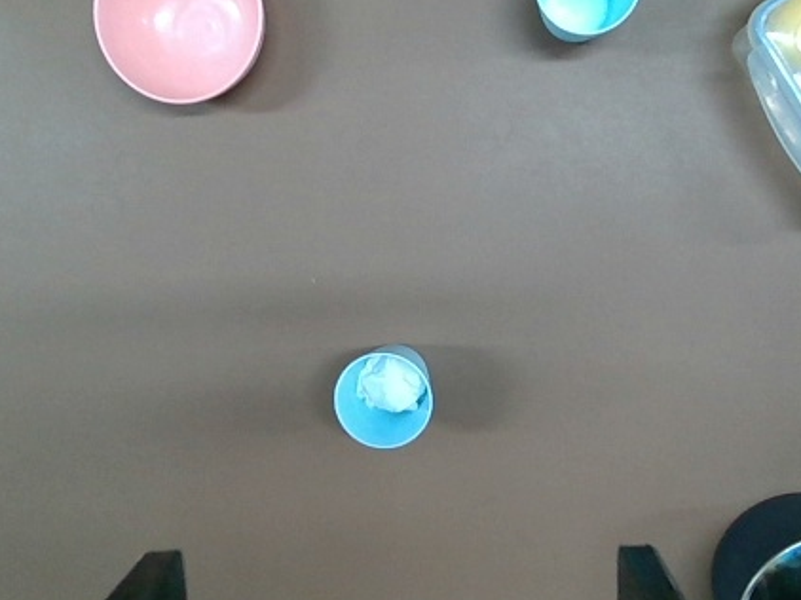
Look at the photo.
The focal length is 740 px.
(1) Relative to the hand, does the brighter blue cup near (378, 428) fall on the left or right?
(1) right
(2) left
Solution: (2) left
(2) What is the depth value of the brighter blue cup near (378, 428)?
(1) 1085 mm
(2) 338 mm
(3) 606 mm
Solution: (3) 606 mm
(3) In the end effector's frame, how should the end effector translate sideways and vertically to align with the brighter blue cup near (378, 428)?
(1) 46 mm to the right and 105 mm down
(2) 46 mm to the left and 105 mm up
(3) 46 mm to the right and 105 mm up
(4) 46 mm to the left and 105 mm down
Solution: (4) 46 mm to the left and 105 mm down
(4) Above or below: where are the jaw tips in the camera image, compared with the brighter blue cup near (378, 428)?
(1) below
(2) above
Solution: (1) below
